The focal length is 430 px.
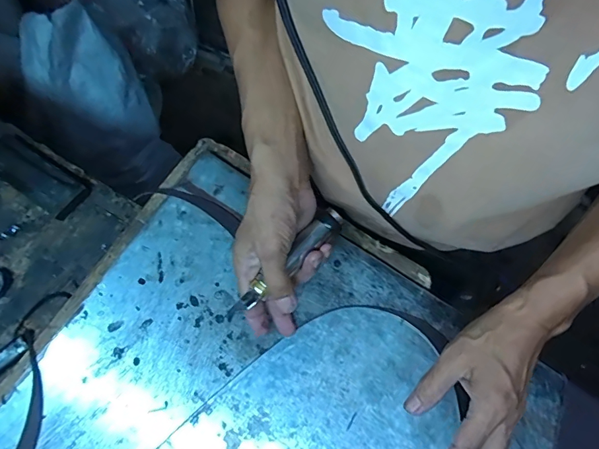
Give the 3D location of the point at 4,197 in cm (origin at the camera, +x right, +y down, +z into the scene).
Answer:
(-37.2, -3.4, 54.0)

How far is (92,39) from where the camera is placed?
1.026 metres

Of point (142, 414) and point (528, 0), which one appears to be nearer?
point (528, 0)

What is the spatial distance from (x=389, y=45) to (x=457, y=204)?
0.141 m

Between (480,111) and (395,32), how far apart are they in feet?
0.226

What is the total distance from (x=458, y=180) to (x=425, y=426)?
0.241m

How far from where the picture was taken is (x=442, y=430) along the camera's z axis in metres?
0.400

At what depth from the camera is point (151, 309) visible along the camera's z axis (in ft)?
1.482

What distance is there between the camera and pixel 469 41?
0.216 meters

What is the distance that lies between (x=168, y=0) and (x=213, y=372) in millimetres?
1443

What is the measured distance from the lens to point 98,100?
3.540ft

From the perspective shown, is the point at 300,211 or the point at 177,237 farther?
the point at 177,237

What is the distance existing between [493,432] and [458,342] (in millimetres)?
71

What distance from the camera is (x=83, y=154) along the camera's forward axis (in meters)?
1.069

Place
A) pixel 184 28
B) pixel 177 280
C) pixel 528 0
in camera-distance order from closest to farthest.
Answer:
pixel 528 0 → pixel 177 280 → pixel 184 28

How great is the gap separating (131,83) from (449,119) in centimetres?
107.9

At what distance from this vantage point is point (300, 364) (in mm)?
425

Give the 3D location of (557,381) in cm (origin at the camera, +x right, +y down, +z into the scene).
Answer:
(25.1, 15.4, 41.0)

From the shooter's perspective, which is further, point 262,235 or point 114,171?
point 114,171

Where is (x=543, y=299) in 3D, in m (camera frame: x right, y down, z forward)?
(0.194, 0.060, 0.337)

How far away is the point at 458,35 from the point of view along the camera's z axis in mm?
217

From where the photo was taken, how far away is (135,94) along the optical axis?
1156mm

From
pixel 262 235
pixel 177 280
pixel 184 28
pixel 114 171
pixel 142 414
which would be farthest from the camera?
pixel 184 28
